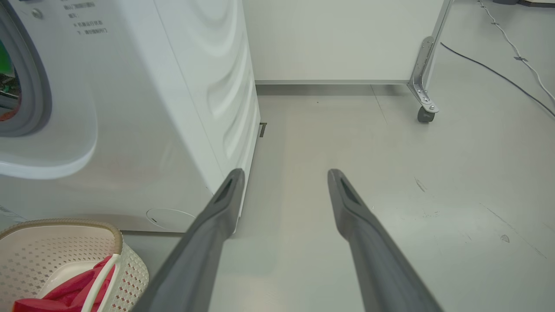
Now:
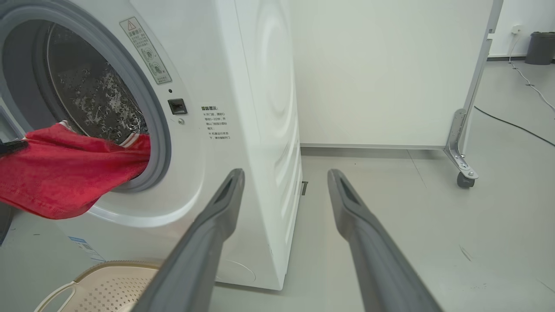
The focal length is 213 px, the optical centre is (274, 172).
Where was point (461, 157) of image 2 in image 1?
[424, 91]
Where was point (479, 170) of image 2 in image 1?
[439, 104]
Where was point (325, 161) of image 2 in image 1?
[285, 100]
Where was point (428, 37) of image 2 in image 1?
out of view
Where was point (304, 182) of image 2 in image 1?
[262, 123]
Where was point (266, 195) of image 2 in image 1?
[192, 125]
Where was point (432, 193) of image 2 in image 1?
[392, 130]
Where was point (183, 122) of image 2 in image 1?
[40, 14]
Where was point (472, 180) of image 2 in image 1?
[432, 114]
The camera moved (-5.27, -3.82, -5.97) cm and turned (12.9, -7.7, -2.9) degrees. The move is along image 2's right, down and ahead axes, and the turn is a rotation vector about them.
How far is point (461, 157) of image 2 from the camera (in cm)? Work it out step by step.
In image 1: (424, 91)
Lens distortion: too large to triangulate
Estimated depth ≈ 77.0 cm
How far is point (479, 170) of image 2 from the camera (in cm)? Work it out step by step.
In image 1: (439, 104)
Lens distortion: too large to triangulate
Estimated depth ≈ 77.7 cm
